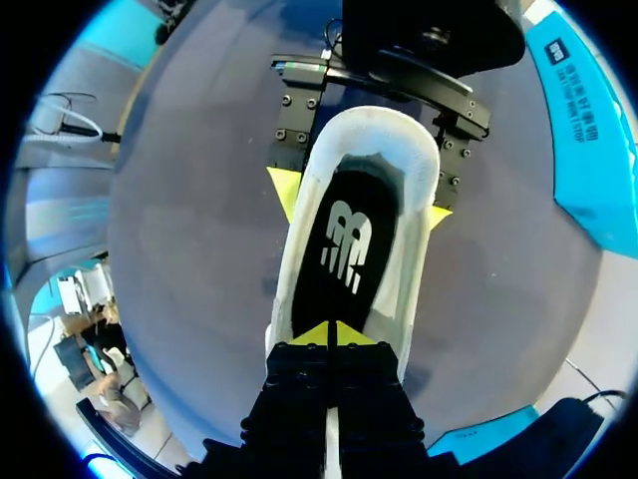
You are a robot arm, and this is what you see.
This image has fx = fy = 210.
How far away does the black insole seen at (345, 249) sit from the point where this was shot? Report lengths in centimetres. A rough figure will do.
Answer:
~13 centimetres
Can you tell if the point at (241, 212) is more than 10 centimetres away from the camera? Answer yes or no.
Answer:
yes
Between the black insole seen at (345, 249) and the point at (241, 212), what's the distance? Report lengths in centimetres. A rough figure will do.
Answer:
~11 centimetres
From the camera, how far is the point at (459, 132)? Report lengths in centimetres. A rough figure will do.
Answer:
~9 centimetres
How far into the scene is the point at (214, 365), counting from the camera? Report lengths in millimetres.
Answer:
~211 millimetres
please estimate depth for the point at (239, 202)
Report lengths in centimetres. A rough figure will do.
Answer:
~18 centimetres
